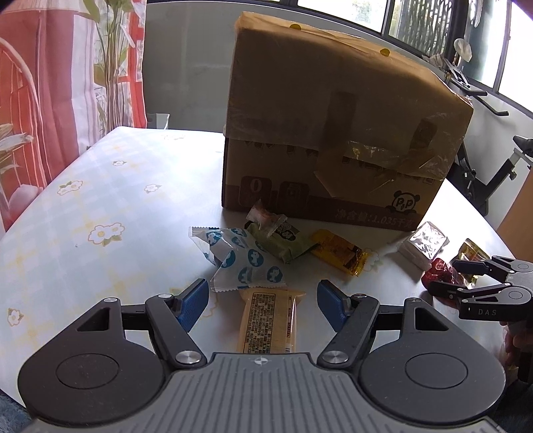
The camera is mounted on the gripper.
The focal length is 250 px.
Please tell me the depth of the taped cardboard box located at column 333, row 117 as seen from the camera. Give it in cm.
22.7 centimetres.
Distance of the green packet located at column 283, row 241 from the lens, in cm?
25.5 centimetres.
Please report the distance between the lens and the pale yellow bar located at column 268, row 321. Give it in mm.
169 millimetres.
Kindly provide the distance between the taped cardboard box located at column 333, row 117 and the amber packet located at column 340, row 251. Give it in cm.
14.4 centimetres.
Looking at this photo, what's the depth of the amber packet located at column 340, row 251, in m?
0.264 metres.
